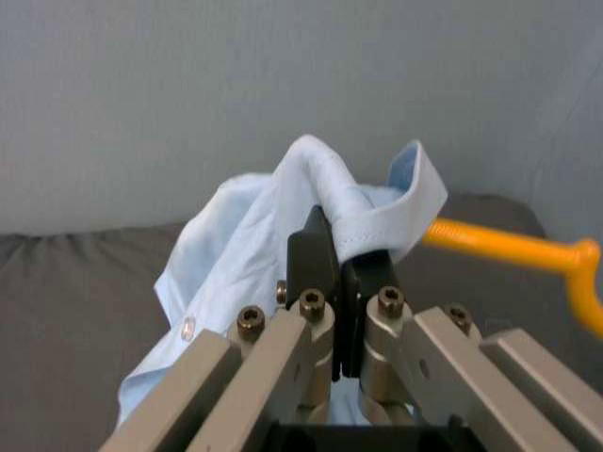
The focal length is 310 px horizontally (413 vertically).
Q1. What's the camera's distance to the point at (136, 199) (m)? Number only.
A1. 0.520

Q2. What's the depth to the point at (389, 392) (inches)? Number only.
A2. 3.8

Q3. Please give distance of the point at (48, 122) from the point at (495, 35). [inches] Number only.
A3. 25.2

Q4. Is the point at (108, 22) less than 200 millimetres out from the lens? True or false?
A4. False

